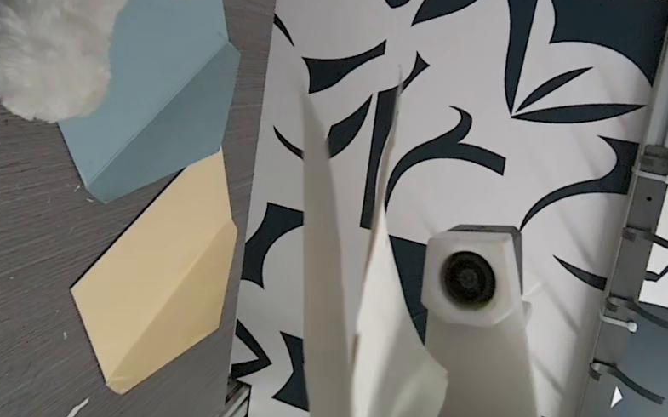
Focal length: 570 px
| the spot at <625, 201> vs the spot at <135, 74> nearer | The spot at <135, 74> |
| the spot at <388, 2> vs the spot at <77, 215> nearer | The spot at <77, 215> |
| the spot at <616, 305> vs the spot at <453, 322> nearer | The spot at <453, 322> |
